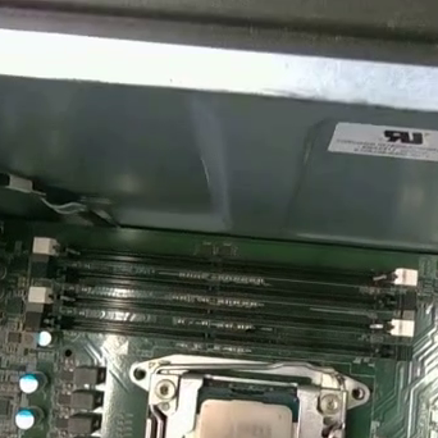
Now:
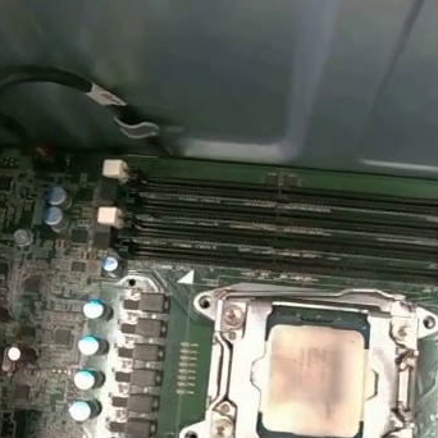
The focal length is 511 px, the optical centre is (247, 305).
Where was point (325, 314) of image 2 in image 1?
[256, 387]
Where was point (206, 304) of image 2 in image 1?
[141, 375]
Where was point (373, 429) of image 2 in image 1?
out of view
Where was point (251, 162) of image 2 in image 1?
[186, 229]
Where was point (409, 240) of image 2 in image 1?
[341, 310]
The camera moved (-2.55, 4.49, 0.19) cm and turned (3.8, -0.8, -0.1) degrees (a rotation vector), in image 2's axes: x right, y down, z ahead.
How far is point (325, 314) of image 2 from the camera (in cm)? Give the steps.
Match in image 1: (256, 387)
Lens distortion: small
Corrected for the turn = (256, 387) rotated by (-3.8, 0.8, 0.1) degrees = (263, 422)
Parallax in y = 422 - 314 = 108 px
Pixels from centre = 422 - 305 = 117 px
Depth = (focal length × move down - pixels from centre × move ahead) / parallax = (511 × 4.49 - 117 × 0.19) / 108 = (2294.39 - 22.23) / 108 = 2272.16 / 108 = 21.0 cm
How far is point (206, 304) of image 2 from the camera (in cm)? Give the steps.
Match in image 1: (141, 375)
Lens distortion: small
Corrected for the turn = (141, 375) rotated by (-3.8, 0.8, 0.1) degrees = (147, 409)
Parallax in y = 409 - 304 = 105 px
Pixels from centre = 409 - 305 = 104 px
Depth = (focal length × move down - pixels from centre × move ahead) / parallax = (511 × 4.49 - 104 × 0.19) / 105 = (2294.39 - 19.76) / 105 = 2274.63 / 105 = 21.7 cm
